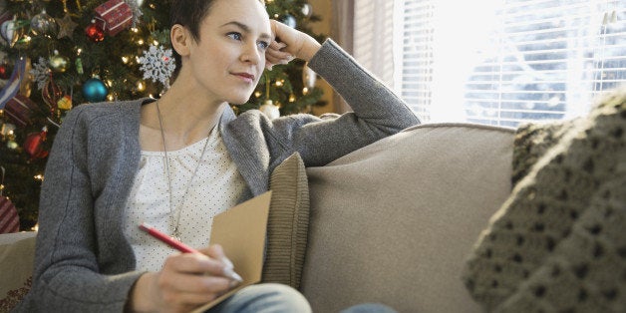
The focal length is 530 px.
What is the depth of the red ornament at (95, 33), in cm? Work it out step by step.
Opposite edges: (85, 31), (104, 31)
True span ≈ 7.9 cm
Span in pixels = 104 - 85 = 19 px
Distance from the camera = focal length · true span / span in pixels = 530 · 7.9 / 19 = 220.4 cm
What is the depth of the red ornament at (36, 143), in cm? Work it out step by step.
Opposite edges: (35, 131), (35, 158)
True span ≈ 11.7 cm
Span in pixels = 158 - 131 = 27 px
Distance from the camera = focal length · true span / span in pixels = 530 · 11.7 / 27 = 229.7 cm
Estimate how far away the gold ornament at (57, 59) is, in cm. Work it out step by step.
Opposite edges: (50, 56), (66, 70)
True span ≈ 9.0 cm
Span in pixels = √((66 - 50)² + (70 - 56)²) = 21 px
Distance from the camera = focal length · true span / span in pixels = 530 · 9.0 / 21 = 227.1 cm
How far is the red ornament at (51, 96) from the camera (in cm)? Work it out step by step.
Opposite edges: (49, 75), (52, 112)
True span ≈ 16.7 cm
Span in pixels = √((52 - 49)² + (112 - 75)²) = 37 px
Distance from the camera = focal length · true span / span in pixels = 530 · 16.7 / 37 = 239.2 cm
